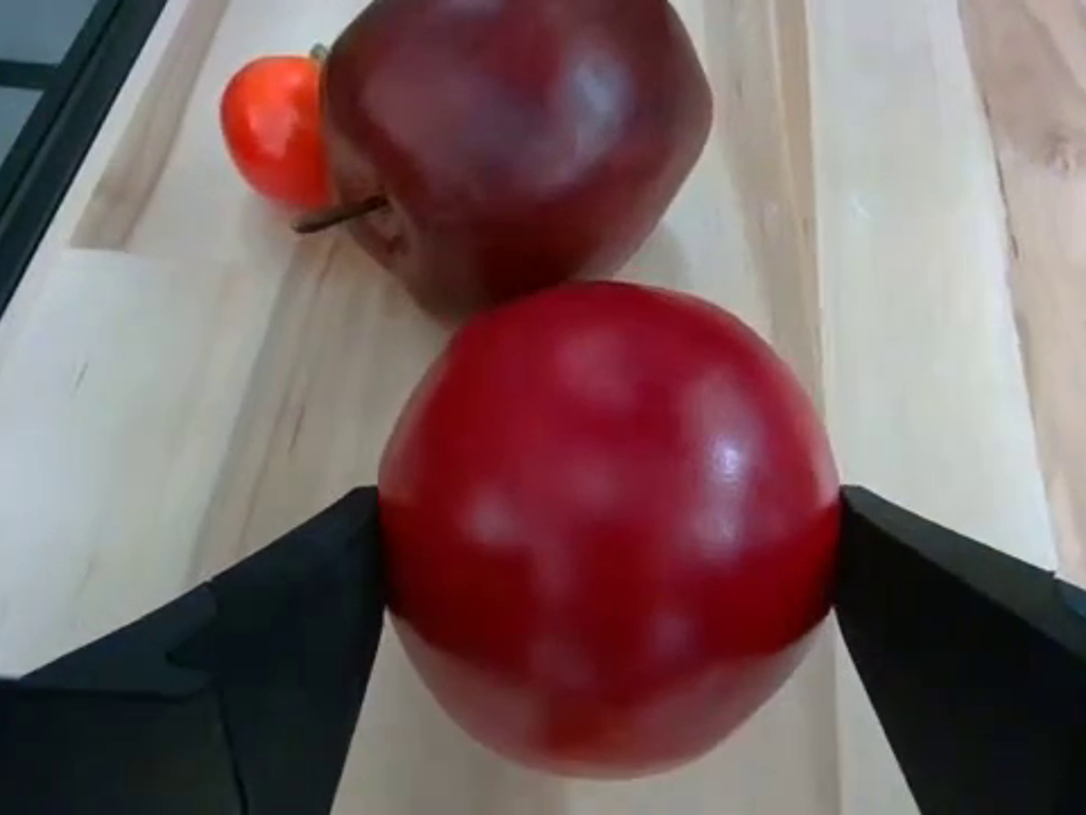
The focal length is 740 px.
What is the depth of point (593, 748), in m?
0.086
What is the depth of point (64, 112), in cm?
19.6
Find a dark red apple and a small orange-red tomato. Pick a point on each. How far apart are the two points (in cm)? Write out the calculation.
Dark red apple: at (516, 136), depth ≈ 12.0 cm
Small orange-red tomato: at (270, 123), depth ≈ 15.6 cm
Offset across the image ≈ 5.7 cm
Depth offset = 15.6 − 12.0 = 3.6 cm
Distance = √(offset across the image² + depth offset²) = √(5.7² + 3.6²) = 6.7 cm
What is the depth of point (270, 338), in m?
0.164
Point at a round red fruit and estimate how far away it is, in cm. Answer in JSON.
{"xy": [605, 521], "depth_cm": 8.2}
